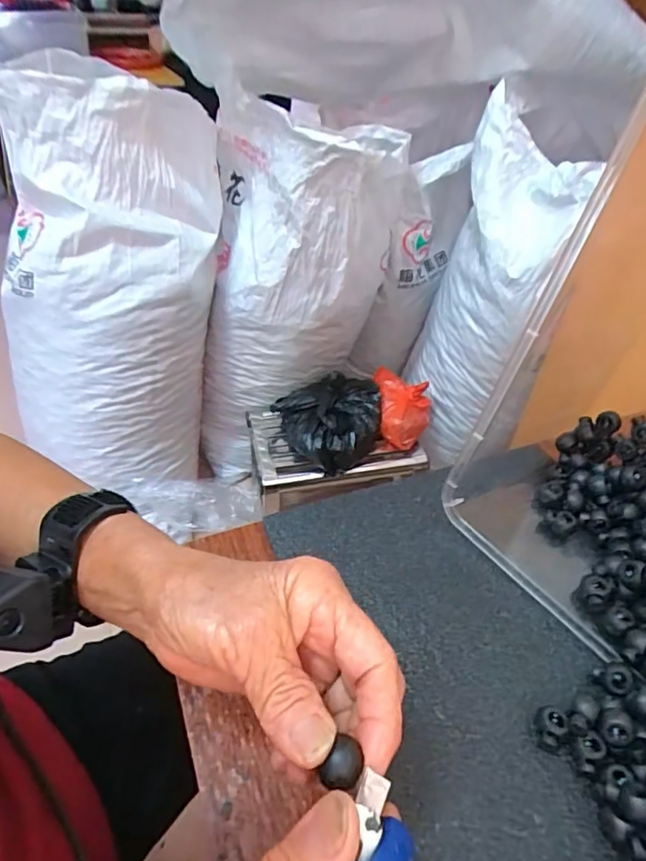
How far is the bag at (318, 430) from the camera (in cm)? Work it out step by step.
Opposite edges: (283, 437), (379, 390)
True size ≈ 18.6 cm
Size in the image = √((379 - 283)² + (437 - 390)²) = 107 px
Focal length ≈ 530 px
Depth = focal length × true size / size in the image = 530 × 18.6 / 107 = 92.1 cm
